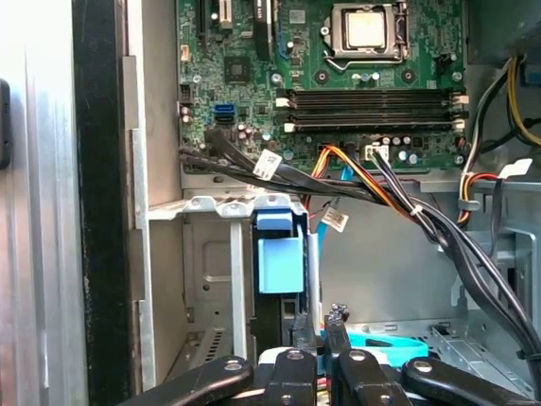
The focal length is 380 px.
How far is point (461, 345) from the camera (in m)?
0.316
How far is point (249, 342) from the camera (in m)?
0.185
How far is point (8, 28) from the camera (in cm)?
31.8
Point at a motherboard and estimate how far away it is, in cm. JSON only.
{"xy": [311, 50], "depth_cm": 31.7}
